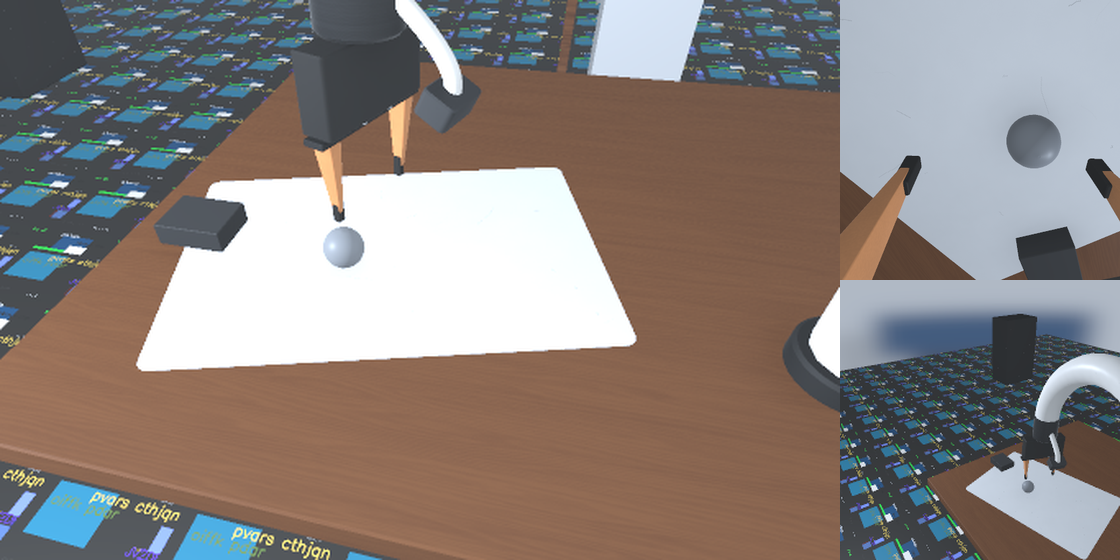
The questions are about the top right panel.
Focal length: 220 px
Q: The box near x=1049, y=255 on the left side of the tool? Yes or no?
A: No.
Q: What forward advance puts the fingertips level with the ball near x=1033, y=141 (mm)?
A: Roughly 33 millimeters.
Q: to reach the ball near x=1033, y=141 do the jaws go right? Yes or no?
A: Yes.
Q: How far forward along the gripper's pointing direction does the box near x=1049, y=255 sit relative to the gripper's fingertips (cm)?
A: Looks like 4.9 centimeters.
